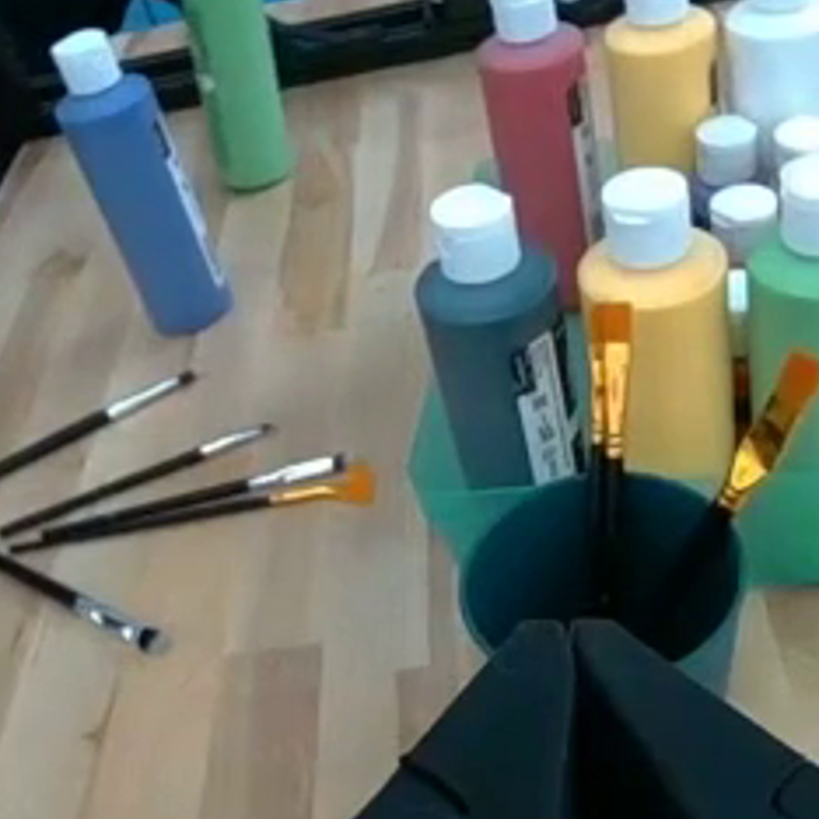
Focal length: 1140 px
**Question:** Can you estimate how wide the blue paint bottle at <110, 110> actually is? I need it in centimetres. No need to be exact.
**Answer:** 5 centimetres

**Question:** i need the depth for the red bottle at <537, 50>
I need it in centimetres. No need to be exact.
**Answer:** 50 centimetres

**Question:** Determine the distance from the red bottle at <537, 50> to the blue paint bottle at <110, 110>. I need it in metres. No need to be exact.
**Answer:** 0.21 metres

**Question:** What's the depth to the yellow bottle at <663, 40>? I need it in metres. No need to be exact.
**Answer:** 0.49 metres

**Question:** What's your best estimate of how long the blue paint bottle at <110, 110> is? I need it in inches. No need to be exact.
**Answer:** 6 inches

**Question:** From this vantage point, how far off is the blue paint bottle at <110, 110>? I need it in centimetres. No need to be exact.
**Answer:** 56 centimetres

